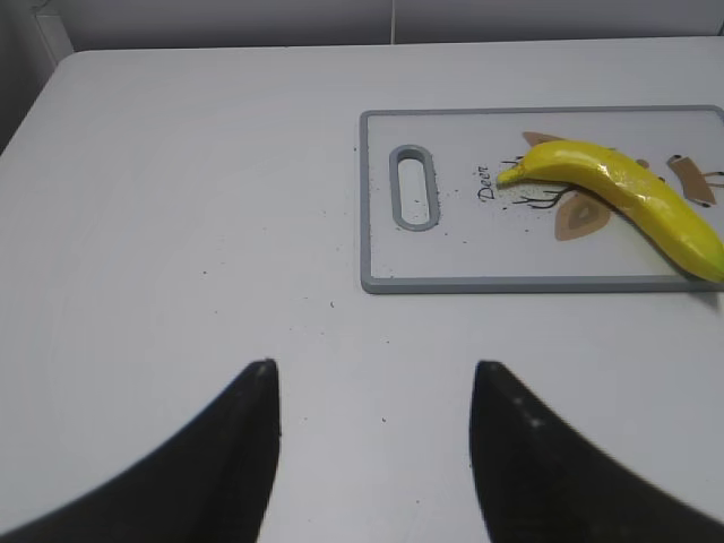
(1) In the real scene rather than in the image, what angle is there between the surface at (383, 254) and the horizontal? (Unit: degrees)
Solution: ~1 deg.
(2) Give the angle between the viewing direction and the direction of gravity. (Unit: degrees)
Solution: ~39 deg.
